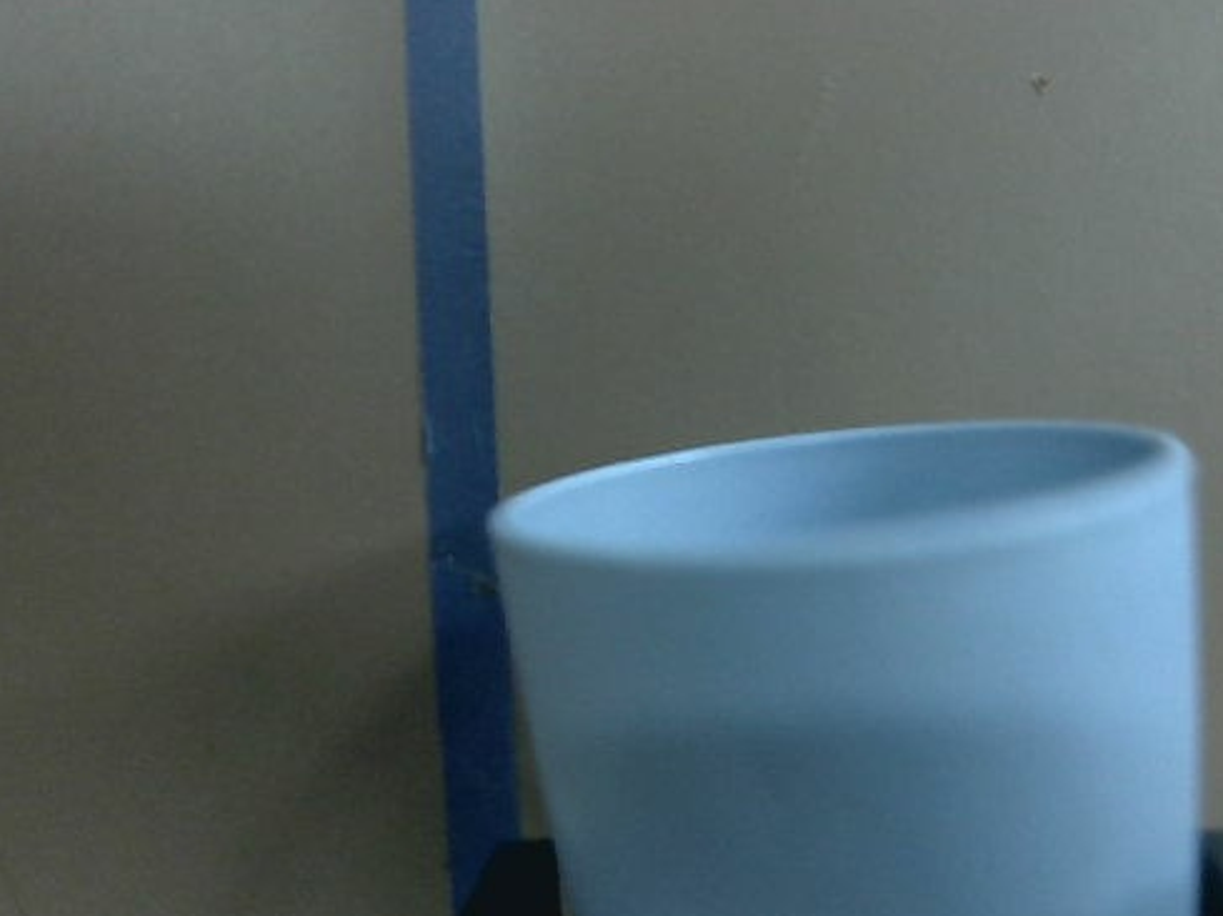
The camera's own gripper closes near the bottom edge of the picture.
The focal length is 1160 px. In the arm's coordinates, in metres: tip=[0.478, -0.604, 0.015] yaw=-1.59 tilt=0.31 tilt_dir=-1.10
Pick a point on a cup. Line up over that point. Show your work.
Cup: pixel (861, 684)
Going straight down, the gripper lands at: (867, 875)
Offset right in the picture: about -0.017 m
Offset up in the picture: about 0.034 m
Picture right, in the arm's axes = (cos(yaw), sin(yaw)) = (cos(-1.59), sin(-1.59)) = (-0.019, -1.000)
Picture up, in the arm's axes = (-sin(yaw), cos(yaw)) = (1.000, -0.019)
Move = offset right * picture right + offset up * picture up = -0.017 * (-0.019, -1.000) + 0.034 * (1.000, -0.019) = (0.034, 0.016) m
Goal = tip + move = (0.478, -0.604) + (0.034, 0.016) = (0.512, -0.588) m
Distance to move = sqrt(0.034^2 + 0.016^2) = 0.038 m
Lined up already (within 0.02 m)? 0.038 >= 0.02, so no
